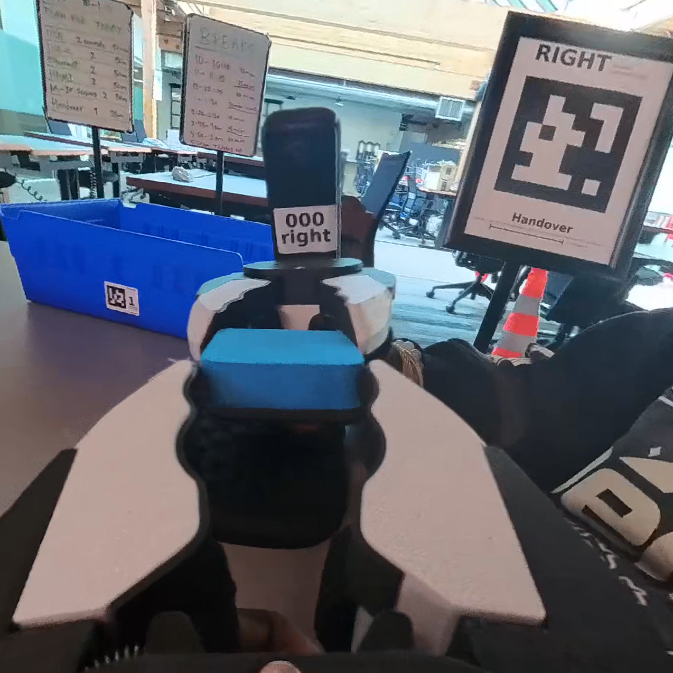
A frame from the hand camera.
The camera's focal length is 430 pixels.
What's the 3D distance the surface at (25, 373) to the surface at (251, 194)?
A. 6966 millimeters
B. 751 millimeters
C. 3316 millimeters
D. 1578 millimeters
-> D
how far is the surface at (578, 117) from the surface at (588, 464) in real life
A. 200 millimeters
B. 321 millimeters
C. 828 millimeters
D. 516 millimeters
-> D
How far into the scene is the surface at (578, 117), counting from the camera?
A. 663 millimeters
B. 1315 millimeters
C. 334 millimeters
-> A
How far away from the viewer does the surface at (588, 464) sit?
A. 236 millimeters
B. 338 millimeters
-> B
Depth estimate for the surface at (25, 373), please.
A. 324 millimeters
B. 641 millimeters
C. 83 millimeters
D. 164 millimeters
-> A
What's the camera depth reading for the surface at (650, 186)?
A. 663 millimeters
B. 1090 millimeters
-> A
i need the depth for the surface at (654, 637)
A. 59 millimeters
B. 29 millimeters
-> A
